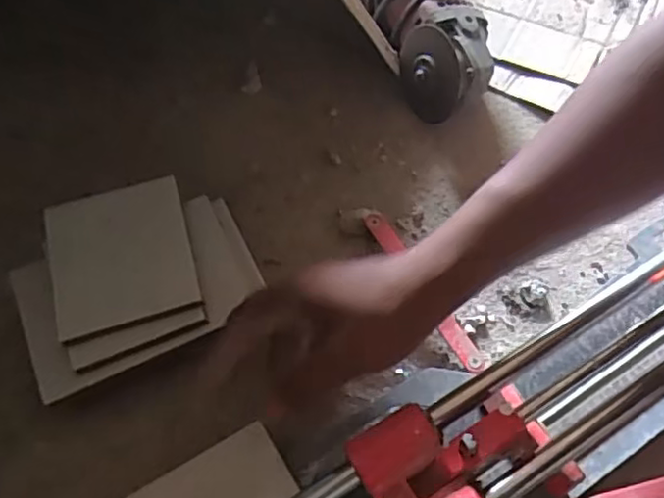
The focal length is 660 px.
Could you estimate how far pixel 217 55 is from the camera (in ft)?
2.23

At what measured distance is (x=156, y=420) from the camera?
468mm

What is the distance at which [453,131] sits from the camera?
557 mm

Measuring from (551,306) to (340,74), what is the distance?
0.985 feet

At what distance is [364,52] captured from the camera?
0.63 metres

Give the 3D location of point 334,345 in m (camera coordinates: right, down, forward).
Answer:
(0.005, 0.051, 0.349)

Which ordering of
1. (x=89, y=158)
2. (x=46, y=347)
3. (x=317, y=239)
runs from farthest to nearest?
(x=89, y=158), (x=317, y=239), (x=46, y=347)

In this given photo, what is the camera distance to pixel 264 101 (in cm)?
60.6

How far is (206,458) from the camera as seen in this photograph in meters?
0.42

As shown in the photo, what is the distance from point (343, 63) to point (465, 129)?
0.14 meters

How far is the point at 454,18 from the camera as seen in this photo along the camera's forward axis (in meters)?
0.54

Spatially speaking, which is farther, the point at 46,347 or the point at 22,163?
the point at 22,163

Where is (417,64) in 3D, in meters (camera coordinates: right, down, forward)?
(0.073, -0.148, 0.534)

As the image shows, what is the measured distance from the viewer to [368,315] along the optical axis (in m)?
0.34

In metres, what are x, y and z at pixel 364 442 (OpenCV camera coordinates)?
(0.020, 0.103, 0.349)

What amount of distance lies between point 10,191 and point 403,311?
15.80 inches

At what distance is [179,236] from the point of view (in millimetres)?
482

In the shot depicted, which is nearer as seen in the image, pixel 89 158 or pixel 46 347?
pixel 46 347

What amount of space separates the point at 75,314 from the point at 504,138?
35.3 cm

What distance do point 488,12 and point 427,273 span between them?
0.39 metres

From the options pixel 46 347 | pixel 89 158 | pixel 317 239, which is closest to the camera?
pixel 46 347

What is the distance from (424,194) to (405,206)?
0.02 m
